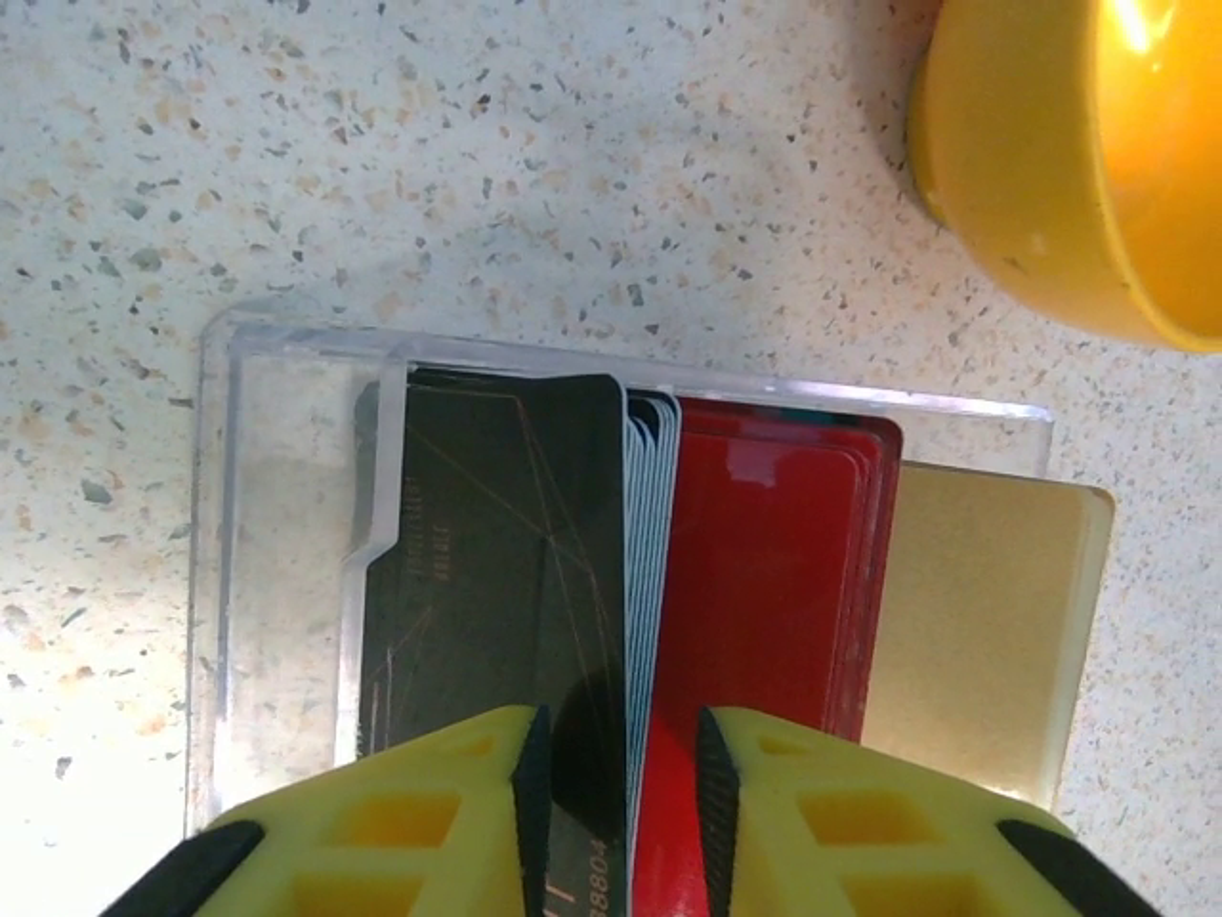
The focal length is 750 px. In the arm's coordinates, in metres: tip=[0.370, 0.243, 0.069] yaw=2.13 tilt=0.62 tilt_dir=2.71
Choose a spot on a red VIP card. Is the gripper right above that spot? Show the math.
Red VIP card: at (783, 495)
Going straight down, the gripper lands at: (619, 740)
Gap right in the image ~ 0.026 m
Gap up in the image ~ 0.028 m
Image right, in the arm's axes = (cos(yaw), sin(yaw)) = (cos(2.13), sin(2.13)) = (-0.531, 0.848)
Image up, in the arm's axes = (-sin(yaw), cos(yaw)) = (-0.848, -0.531)
Move = gap right * image right + gap up * image up = 0.026 * (-0.531, 0.848) + 0.028 * (-0.848, -0.531) = (-0.038, 0.007) m
Target = tip + move = (0.370, 0.243) + (-0.038, 0.007) = (0.332, 0.250) m
Length of the move = sqrt((-0.038)**2 + 0.007**2) = 0.039 m
Lined up (within 0.02 m)? 0.039 >= 0.02, so no
